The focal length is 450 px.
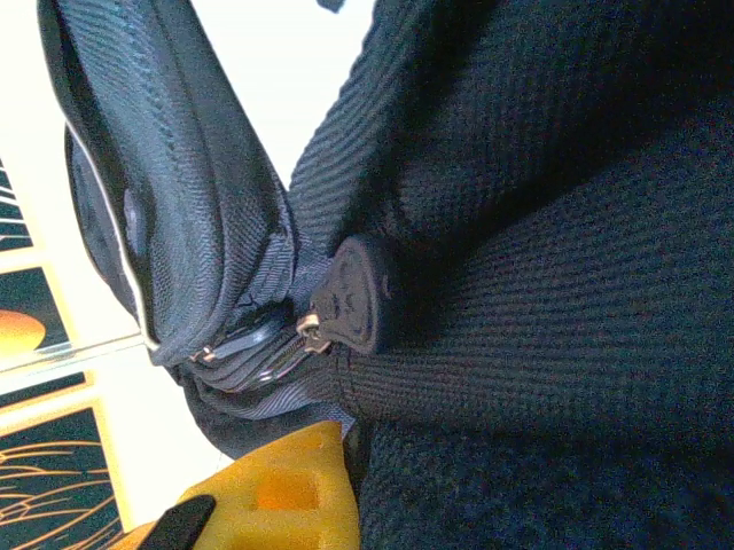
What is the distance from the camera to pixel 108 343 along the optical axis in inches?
31.02

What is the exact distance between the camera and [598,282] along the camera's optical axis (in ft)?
0.19

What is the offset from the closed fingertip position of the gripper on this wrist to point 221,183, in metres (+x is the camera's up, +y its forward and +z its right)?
(0.061, 0.030, -0.042)

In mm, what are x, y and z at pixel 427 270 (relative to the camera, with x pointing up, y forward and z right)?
(2, 80, 11)

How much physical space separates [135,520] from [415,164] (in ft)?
2.58

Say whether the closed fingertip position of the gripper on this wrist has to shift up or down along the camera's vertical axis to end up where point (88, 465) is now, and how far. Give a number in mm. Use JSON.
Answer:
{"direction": "down", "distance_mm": 252}

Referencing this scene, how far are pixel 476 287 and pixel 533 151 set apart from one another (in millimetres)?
22

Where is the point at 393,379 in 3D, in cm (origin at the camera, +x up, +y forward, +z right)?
(-1.8, 8.4, 0.5)

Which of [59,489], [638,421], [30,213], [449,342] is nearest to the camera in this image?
[638,421]

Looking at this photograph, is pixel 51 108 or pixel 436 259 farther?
pixel 51 108

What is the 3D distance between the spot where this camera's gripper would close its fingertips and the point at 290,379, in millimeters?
50

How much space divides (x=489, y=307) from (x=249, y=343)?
10.0 cm

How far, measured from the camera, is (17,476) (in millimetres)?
659

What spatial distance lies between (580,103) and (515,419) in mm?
43

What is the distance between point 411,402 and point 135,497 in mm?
766

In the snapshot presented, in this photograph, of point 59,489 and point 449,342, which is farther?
point 59,489

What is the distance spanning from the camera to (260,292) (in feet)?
0.47

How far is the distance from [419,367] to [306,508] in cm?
2.9

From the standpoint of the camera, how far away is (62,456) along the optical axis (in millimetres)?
688

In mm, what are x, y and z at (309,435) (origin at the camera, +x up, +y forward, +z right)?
(-28, 82, -10)

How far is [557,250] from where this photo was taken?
62mm

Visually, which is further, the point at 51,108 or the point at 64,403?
the point at 64,403

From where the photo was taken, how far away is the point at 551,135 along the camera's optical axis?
0.06m

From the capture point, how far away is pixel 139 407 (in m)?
0.76

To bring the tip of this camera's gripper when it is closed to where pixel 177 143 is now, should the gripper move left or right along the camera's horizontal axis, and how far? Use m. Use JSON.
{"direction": "left", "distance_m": 0.052}

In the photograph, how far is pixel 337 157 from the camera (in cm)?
8.8

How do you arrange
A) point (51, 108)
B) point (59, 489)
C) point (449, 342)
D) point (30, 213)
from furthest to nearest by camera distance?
point (59, 489) → point (30, 213) → point (51, 108) → point (449, 342)
